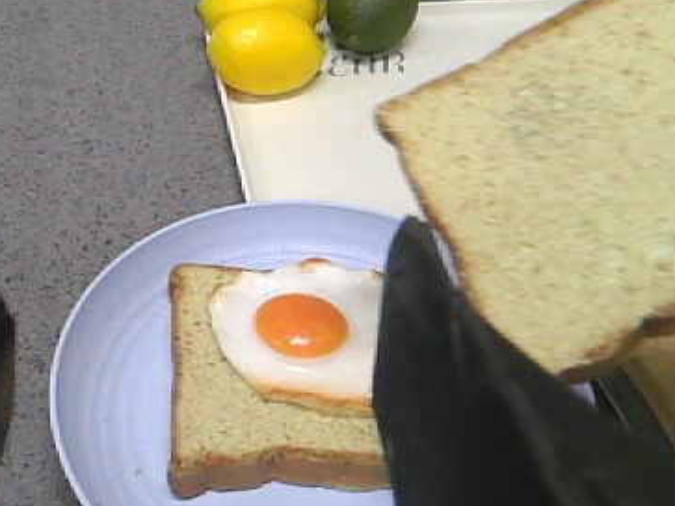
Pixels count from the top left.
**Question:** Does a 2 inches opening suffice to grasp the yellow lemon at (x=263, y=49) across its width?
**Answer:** No

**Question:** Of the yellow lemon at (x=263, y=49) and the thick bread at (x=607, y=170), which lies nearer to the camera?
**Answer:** The thick bread

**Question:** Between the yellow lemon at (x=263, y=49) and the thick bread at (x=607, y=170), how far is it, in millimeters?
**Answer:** Around 329 millimeters

